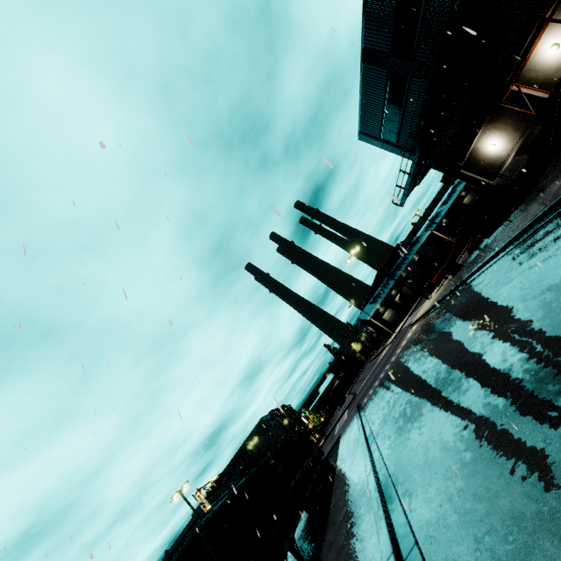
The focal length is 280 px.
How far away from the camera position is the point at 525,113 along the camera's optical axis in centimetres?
1677

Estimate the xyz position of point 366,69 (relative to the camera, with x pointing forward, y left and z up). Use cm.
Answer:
(2298, -707, 1727)

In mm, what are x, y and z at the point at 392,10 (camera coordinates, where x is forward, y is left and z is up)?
(18438, -7346, 17775)

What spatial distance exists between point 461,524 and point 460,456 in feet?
5.07

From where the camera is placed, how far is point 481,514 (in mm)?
4180

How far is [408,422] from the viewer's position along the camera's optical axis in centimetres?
1041

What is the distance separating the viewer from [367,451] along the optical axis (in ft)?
39.6

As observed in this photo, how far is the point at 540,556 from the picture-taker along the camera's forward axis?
3.02m

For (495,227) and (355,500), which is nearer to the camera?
(355,500)

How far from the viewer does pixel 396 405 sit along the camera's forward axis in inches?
559

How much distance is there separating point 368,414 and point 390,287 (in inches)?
1691

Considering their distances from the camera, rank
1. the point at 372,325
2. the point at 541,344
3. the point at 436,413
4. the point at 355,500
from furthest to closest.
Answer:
1. the point at 372,325
2. the point at 355,500
3. the point at 436,413
4. the point at 541,344

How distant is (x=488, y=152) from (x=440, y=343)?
1784 cm

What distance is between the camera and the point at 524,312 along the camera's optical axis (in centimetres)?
726

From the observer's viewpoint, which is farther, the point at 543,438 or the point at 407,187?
the point at 407,187

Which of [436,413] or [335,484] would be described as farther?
[335,484]

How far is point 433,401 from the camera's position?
9438mm

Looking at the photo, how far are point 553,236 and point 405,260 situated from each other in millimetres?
57006

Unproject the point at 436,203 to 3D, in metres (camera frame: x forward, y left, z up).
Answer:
(78.56, -43.58, 21.48)

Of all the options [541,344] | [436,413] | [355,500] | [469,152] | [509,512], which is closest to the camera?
[509,512]

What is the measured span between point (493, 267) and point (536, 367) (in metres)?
10.4

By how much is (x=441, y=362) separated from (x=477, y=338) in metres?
2.66

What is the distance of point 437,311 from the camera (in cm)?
2180
